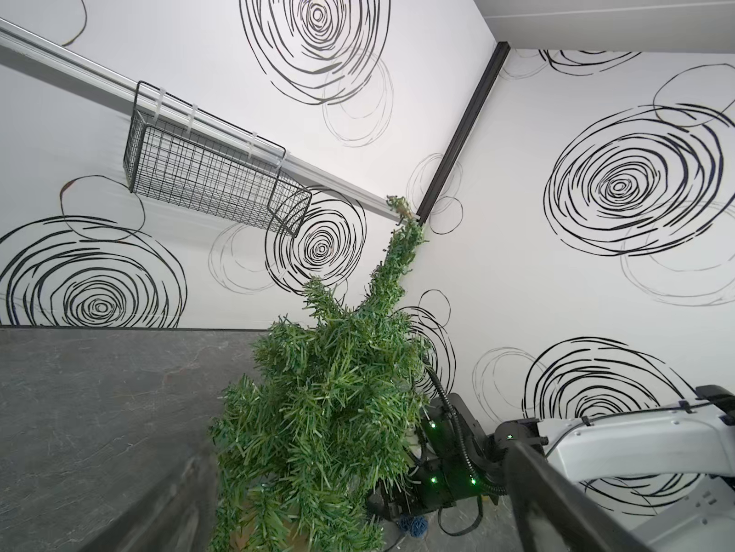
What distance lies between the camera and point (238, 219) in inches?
27.38

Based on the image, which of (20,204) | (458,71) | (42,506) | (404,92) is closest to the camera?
(42,506)

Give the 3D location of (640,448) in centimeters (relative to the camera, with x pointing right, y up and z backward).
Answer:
(30.2, -17.9, -34.8)

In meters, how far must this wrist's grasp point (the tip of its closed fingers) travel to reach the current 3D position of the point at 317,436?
0.193

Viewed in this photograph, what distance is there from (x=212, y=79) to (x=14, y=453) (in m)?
0.586

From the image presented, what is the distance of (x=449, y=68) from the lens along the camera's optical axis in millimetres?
849

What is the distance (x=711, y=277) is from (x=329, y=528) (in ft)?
2.524

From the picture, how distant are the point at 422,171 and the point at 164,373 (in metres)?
0.836

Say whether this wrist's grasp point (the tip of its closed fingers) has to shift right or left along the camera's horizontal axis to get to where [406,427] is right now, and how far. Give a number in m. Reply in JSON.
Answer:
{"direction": "right", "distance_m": 0.038}

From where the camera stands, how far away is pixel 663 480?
0.597m

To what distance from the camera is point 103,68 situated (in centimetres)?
44.4

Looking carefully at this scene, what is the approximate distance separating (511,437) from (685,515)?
18.5cm

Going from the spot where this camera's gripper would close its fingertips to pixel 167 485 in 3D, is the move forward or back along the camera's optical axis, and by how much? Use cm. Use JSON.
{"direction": "back", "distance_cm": 2.2}

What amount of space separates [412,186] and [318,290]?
71.6 centimetres

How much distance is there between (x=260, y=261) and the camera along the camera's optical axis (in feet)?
2.584

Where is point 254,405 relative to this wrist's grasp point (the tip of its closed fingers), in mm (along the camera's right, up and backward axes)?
(-102, -60, -186)

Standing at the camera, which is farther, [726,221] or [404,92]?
[404,92]

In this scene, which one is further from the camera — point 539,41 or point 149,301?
point 539,41

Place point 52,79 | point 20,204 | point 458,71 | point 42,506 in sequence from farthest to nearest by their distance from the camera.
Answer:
point 458,71, point 20,204, point 52,79, point 42,506

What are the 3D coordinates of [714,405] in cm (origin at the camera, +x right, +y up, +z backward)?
(36.7, -12.9, -33.4)

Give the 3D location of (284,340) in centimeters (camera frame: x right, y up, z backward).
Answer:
(-7.7, -5.6, -28.4)

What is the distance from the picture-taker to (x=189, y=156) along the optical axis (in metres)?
0.567

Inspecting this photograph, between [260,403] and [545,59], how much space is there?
1040 mm

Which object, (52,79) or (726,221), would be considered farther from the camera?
(726,221)

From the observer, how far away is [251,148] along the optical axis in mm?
612

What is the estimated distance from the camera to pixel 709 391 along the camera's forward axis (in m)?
0.371

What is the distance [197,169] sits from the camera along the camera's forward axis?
58.2cm
